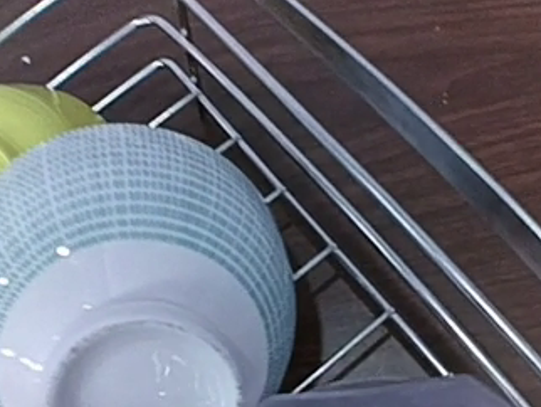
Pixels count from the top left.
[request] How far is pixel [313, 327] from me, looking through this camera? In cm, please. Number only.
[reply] 21.0
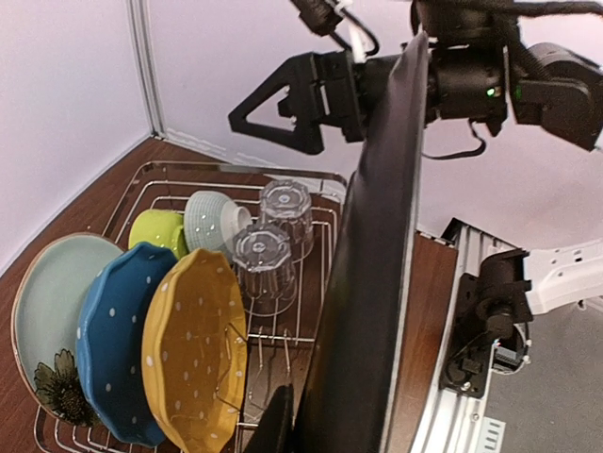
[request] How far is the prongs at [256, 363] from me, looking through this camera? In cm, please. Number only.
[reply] 36.8
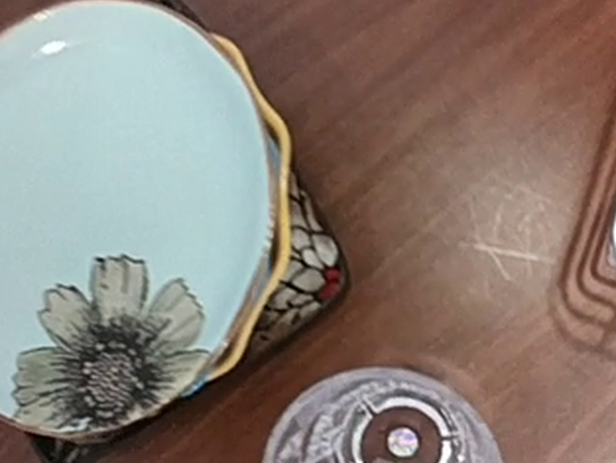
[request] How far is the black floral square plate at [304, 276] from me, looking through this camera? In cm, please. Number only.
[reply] 29.9
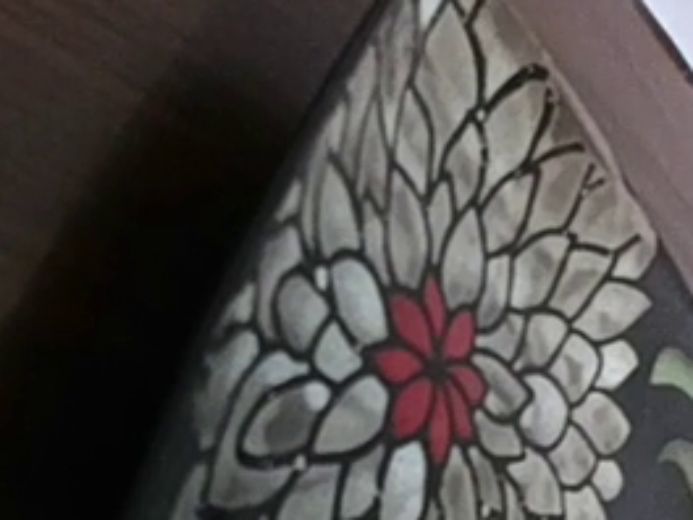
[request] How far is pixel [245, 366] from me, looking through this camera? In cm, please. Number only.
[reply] 9.5
